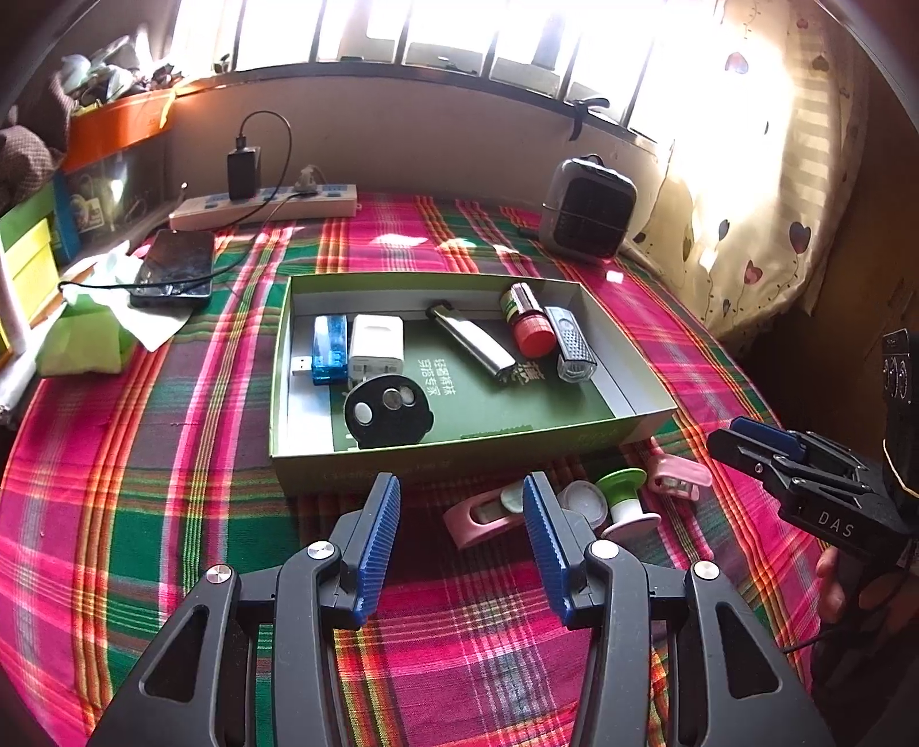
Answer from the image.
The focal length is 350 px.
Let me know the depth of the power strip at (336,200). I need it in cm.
36.7 centimetres

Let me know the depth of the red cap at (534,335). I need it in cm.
23.9 centimetres

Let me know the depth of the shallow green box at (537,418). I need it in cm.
22.0 centimetres

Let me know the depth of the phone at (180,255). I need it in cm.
24.1 centimetres

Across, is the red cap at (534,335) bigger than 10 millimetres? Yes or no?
yes

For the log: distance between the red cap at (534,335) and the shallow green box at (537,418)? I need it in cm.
5.9 centimetres

